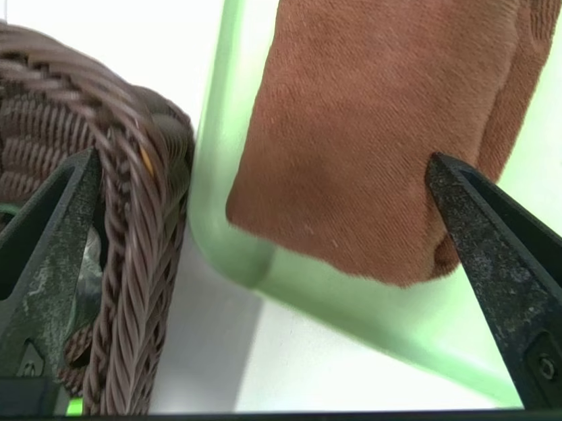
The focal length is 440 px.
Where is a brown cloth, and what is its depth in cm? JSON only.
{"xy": [413, 31], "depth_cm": 11.5}
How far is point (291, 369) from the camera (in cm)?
22.4
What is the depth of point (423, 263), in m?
0.14
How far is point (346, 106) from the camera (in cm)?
12.4
